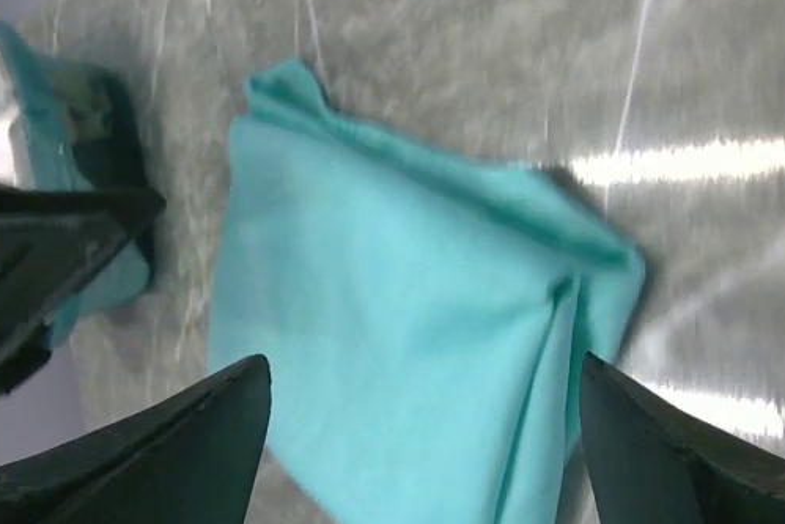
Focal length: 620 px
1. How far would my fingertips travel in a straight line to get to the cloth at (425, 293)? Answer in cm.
10 centimetres
